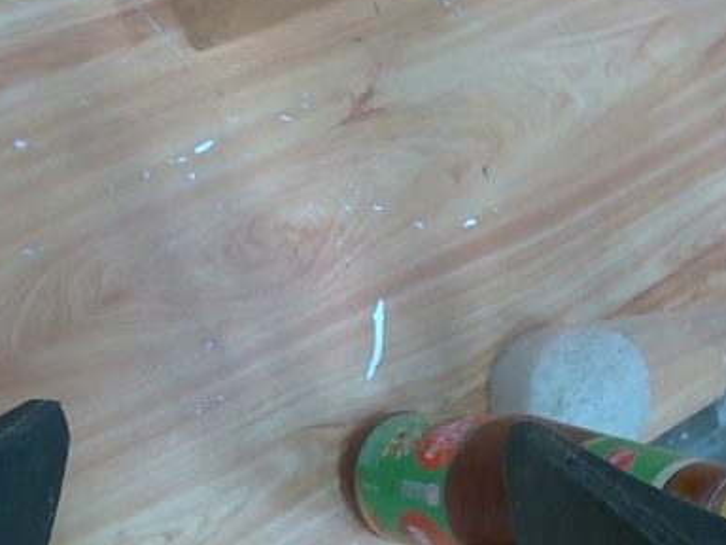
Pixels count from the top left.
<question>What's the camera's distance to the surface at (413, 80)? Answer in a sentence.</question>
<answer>The depth of the surface at (413, 80) is 37.5 centimeters.</answer>
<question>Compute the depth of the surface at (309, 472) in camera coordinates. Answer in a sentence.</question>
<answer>The surface at (309, 472) has a depth from the camera of 32.7 centimeters.</answer>
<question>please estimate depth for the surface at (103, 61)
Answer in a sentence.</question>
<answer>The surface at (103, 61) sits 31.3 centimeters from the camera.</answer>
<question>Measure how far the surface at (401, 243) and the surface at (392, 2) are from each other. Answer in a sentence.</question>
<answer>A straight line from the surface at (401, 243) to the surface at (392, 2) would be 10.9 centimeters long.</answer>
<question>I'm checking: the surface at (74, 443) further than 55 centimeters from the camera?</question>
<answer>no</answer>
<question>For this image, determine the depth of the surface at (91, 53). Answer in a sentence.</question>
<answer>Relative to the camera, the surface at (91, 53) sits at a depth of 31.1 centimeters.</answer>
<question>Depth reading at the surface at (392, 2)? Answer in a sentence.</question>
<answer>In camera coordinates, the surface at (392, 2) has a depth of 37.6 centimeters.</answer>
